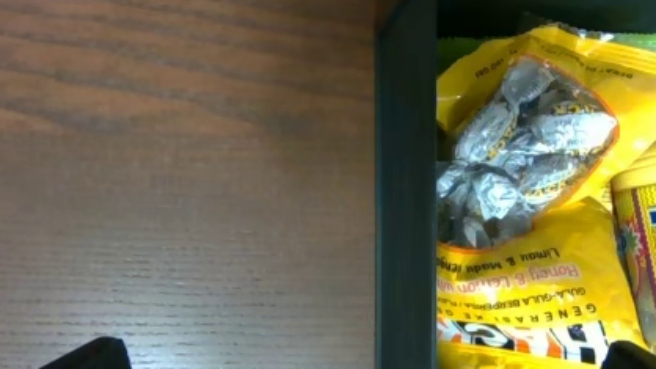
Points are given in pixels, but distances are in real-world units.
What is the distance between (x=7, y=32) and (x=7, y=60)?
0.49 inches

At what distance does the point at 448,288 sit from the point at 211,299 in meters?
0.11

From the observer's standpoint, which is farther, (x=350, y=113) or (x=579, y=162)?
(x=350, y=113)

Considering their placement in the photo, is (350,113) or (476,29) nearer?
(476,29)

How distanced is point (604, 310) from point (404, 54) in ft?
0.39

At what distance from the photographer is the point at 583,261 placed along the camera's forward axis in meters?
0.18

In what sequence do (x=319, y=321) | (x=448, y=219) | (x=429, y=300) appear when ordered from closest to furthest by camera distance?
(x=429, y=300), (x=448, y=219), (x=319, y=321)

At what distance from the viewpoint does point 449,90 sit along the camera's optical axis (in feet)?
0.65

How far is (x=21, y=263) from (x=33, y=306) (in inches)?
0.80

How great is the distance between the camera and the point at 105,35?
23.5cm

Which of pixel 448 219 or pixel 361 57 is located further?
pixel 361 57

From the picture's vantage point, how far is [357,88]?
24.5cm

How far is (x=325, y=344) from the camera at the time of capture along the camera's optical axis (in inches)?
9.65

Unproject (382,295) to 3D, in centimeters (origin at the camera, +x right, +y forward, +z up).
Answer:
(2.7, 24.4, -5.4)

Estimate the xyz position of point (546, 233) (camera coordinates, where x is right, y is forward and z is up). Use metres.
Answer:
(0.085, 0.191, -0.019)

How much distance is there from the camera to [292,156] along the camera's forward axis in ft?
0.80

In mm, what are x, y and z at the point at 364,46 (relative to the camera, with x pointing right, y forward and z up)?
(18, 246, 67)

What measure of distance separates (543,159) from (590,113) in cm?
2.3

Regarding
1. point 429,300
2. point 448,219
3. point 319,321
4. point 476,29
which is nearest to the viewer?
point 429,300

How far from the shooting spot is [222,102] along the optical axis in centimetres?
24.0

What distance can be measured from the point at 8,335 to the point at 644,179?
0.911 feet

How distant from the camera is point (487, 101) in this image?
0.19 metres

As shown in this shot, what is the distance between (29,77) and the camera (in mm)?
232
